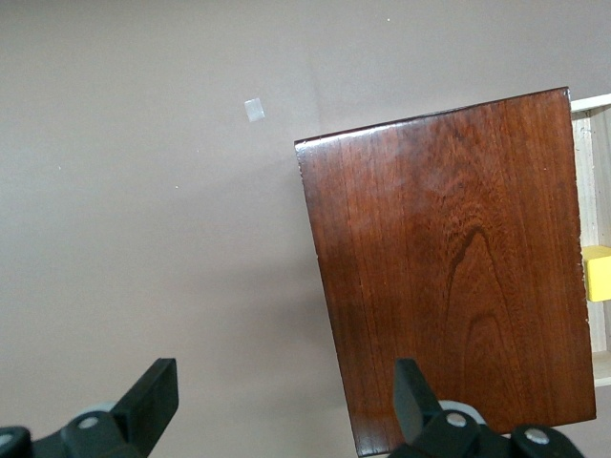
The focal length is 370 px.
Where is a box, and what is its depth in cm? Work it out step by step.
Position in the image: (449, 268)
Edges: (326, 303), (579, 253)
Size in the image = √((579 − 326)² + (303 − 253)²) = 258 px
Physical size ≈ 25.2 cm
Depth = focal length × physical size / size in the image = 370 × 25.2 / 258 = 36.1 cm
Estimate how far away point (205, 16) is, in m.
0.527
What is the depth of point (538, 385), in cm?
38.3
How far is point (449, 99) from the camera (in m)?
0.536
